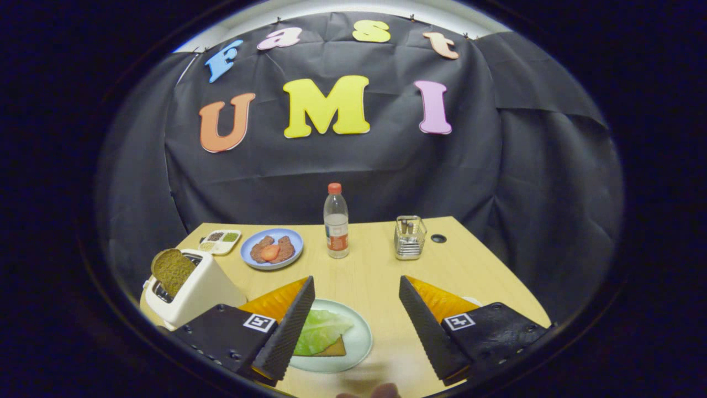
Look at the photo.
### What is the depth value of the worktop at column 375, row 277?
Roughly 16 in

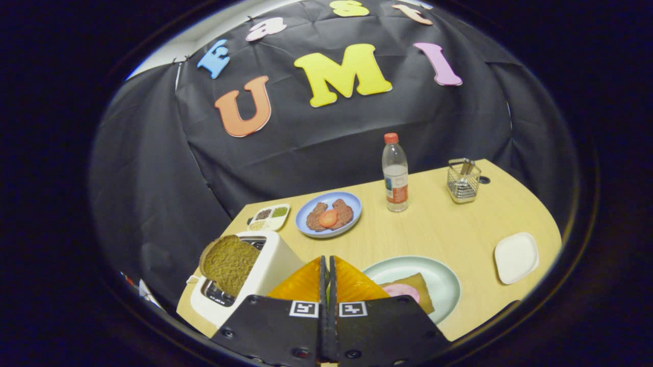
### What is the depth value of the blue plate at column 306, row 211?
Roughly 21 in

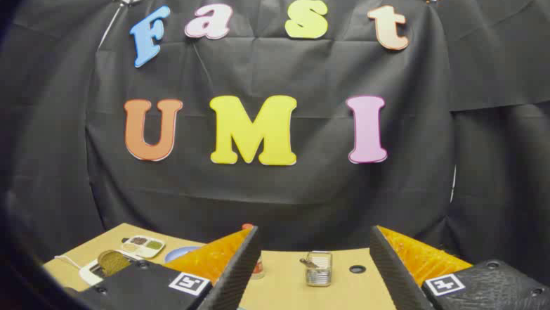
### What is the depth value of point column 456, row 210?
Roughly 28 in

